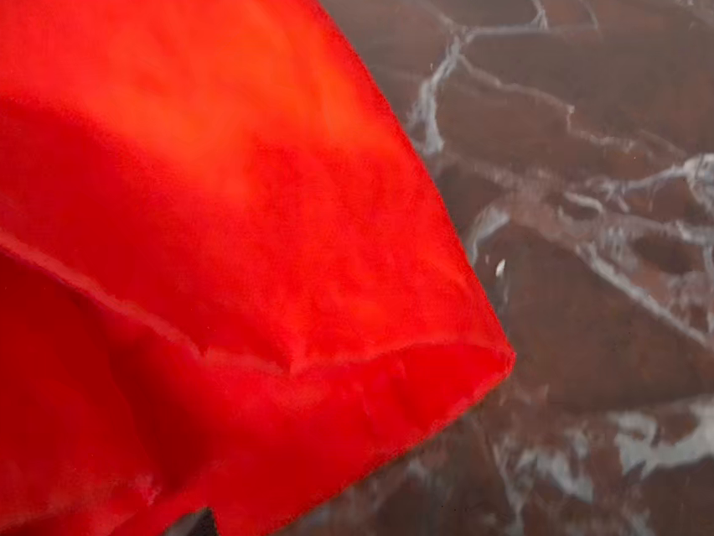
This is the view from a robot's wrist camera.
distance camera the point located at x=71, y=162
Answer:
about 15.2 cm
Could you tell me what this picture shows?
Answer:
A bright red, cloth-like item lies on a dark brown marbled surface with pale, branching veins.
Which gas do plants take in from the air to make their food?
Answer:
Carbon dioxide
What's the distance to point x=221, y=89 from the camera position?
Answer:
about 17.6 cm
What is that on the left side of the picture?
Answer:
It looks like a piece of bright red fabric with a folded edge.
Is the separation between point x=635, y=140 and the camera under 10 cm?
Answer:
no
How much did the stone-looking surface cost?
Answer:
I can't tell its price from a photo.
